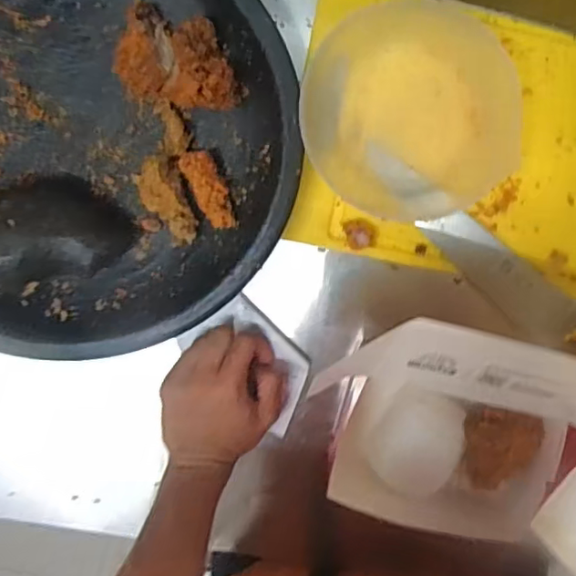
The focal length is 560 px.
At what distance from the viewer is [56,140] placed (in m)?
0.488

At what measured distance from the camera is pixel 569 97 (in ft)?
1.467

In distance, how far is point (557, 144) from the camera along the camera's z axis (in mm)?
458

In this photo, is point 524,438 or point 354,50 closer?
point 354,50

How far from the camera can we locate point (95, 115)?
48.2cm

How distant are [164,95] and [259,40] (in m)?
0.089

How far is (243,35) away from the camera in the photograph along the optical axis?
43.8 centimetres

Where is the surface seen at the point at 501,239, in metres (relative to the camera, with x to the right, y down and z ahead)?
(0.194, -0.044, 0.483)

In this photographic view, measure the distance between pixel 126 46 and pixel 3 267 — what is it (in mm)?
187

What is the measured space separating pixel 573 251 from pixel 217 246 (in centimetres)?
31.8

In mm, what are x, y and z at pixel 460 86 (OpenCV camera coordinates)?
(147, -174, 446)

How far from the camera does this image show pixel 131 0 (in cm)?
44.2

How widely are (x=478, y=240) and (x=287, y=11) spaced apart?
266mm

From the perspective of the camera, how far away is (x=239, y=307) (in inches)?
20.58

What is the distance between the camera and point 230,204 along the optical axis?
18.62 inches

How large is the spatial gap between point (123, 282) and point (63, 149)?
120 millimetres

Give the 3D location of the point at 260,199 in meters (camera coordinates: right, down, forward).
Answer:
(-0.021, -0.075, 0.470)

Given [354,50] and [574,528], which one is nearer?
[354,50]

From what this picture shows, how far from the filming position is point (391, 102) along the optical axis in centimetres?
45.7

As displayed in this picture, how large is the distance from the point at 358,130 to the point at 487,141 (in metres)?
0.115
